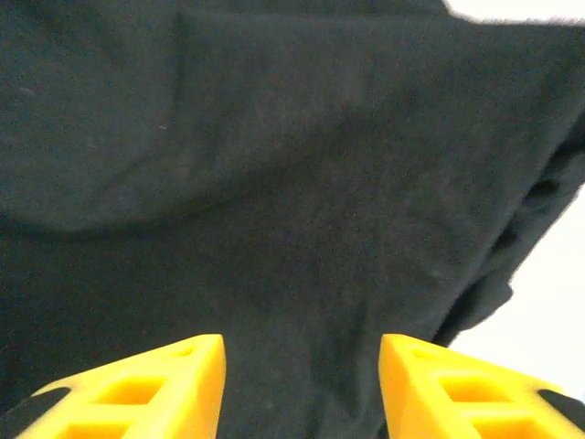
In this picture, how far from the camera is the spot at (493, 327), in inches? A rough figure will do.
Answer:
Around 10 in.
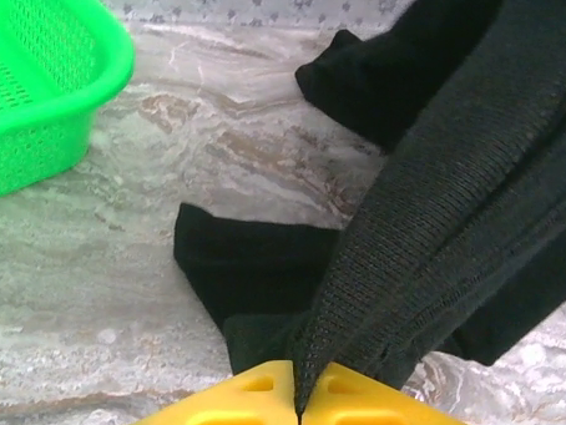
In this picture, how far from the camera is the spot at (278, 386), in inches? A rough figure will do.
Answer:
Around 3 in.
